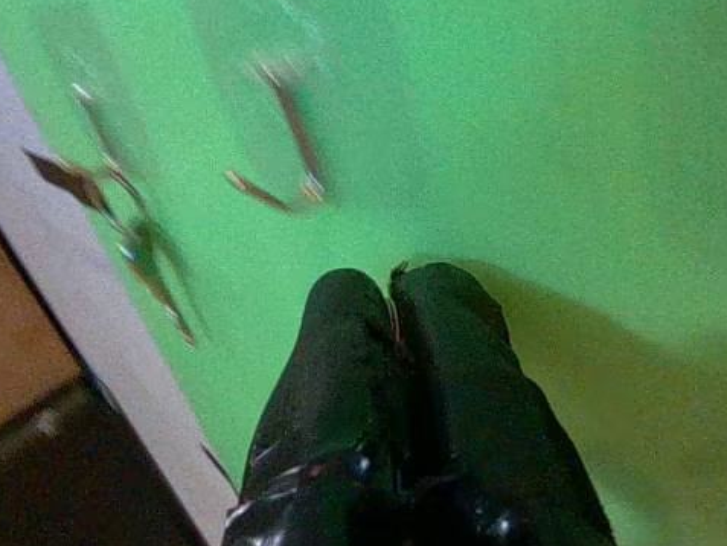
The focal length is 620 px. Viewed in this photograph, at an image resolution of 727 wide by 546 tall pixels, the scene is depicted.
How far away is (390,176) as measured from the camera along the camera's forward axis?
0.336 ft

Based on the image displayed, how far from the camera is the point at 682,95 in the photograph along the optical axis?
0.210 feet

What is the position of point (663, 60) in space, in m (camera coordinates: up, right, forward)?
(0.022, 0.031, 0.063)

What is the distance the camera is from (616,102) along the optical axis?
2.72 inches

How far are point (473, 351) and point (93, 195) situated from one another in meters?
0.210

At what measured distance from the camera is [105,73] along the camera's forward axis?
0.169 m

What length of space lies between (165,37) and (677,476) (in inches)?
5.09

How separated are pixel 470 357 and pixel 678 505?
0.047 metres

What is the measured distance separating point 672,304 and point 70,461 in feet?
2.105

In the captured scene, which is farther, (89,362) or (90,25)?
(89,362)

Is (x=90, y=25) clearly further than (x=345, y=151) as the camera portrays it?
Yes

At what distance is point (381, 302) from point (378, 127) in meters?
0.029

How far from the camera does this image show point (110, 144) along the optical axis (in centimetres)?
19.3

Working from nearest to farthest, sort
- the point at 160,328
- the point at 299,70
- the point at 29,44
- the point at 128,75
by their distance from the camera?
the point at 299,70
the point at 128,75
the point at 29,44
the point at 160,328

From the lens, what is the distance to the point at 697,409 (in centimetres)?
8.4

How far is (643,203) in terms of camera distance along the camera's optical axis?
0.073 m

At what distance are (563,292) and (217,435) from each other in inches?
10.90

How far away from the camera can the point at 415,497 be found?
64 millimetres

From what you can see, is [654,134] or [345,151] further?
[345,151]

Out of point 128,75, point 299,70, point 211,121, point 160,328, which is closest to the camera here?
point 299,70

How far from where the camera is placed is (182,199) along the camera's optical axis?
17.8 cm

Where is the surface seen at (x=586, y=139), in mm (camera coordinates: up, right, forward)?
(16, 27, 74)

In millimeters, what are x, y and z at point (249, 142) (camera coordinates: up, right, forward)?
(28, -25, 130)
